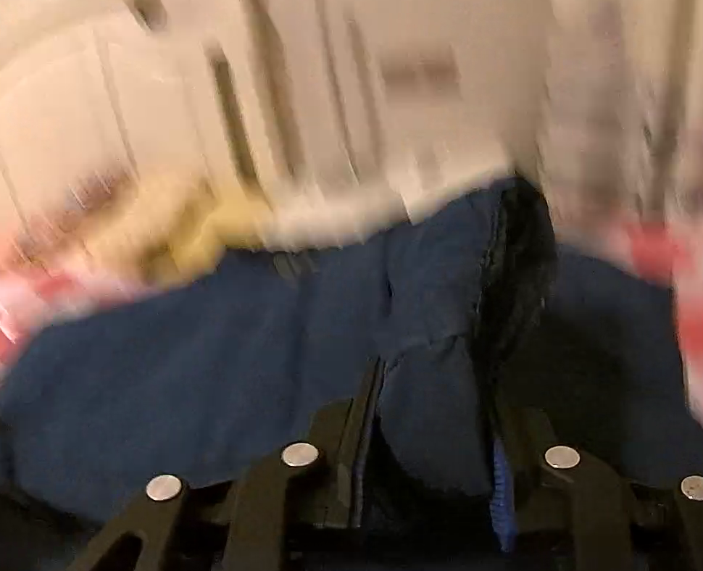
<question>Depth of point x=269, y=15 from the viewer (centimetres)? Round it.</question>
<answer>90 cm</answer>
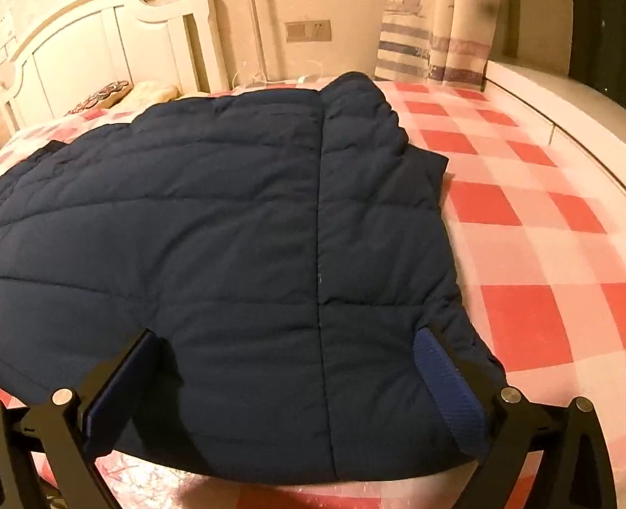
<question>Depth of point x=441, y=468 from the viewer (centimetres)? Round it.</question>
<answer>9 cm</answer>
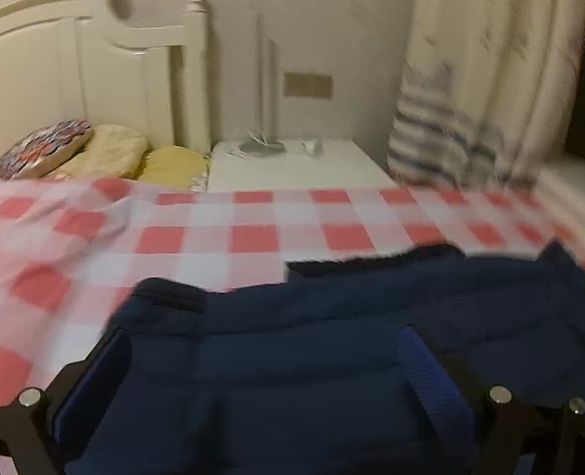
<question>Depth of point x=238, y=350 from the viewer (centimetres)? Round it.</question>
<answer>20 cm</answer>
